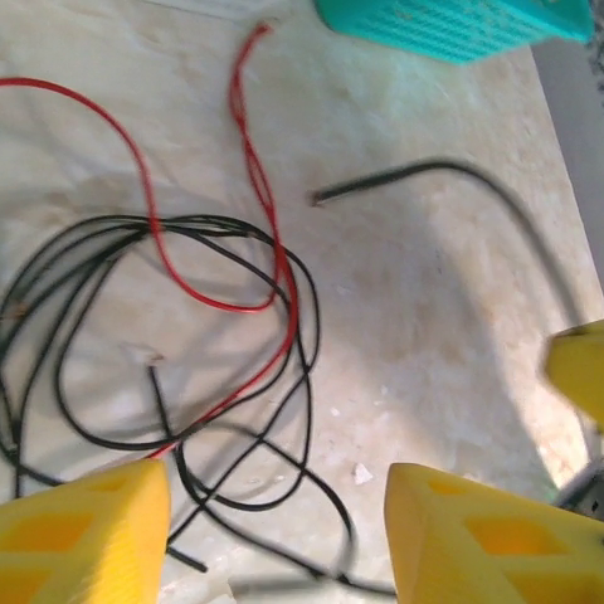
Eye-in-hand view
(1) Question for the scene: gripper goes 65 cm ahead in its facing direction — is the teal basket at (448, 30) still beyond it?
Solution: No
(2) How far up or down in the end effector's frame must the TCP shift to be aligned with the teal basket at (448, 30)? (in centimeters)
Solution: Go 9.7 cm up.
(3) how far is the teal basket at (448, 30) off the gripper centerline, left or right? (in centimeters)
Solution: Probably 13.2 cm to the right.
